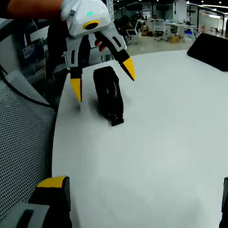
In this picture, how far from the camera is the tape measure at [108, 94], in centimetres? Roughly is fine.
25 cm.
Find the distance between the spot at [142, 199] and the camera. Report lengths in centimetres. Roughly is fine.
I'd estimate 14 cm.
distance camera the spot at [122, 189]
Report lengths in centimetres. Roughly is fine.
16 cm.
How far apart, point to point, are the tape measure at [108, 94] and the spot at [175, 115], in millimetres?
That's roughly 136 mm.
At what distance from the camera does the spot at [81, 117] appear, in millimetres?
Looks like 291 mm.
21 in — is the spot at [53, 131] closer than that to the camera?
yes
